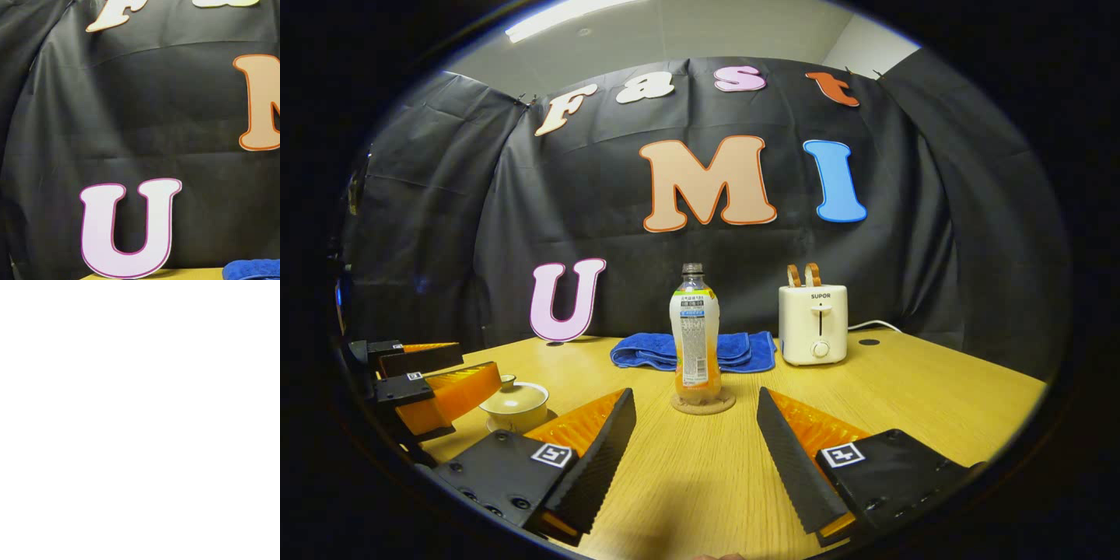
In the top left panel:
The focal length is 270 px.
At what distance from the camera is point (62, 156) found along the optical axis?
792mm

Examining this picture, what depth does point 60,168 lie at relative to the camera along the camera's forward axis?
77.7 cm

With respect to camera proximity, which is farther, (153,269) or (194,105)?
(194,105)

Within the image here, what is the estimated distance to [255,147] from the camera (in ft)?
2.022

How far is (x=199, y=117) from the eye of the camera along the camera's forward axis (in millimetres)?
708

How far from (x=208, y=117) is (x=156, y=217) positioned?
1.096 ft

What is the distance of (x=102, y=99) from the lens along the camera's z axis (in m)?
0.830

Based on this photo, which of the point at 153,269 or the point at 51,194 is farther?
the point at 51,194

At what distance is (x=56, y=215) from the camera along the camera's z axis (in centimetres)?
71.2

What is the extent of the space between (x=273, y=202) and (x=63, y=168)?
0.611 meters

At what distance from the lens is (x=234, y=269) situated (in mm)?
436

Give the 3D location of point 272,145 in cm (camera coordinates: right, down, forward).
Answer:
(32.8, 0.7, 60.0)

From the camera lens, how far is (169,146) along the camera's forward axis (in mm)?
716

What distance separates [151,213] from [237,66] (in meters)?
0.515

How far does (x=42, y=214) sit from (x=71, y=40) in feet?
2.306

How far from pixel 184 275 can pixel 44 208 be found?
443mm

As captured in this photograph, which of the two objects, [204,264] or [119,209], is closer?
[204,264]

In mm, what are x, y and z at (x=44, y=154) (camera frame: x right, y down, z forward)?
(-295, 29, 769)

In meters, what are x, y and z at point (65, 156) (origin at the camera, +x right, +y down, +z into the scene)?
(-0.234, 0.044, 0.795)

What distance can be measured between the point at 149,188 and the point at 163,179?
0.046m

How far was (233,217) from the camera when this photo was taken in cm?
60.2
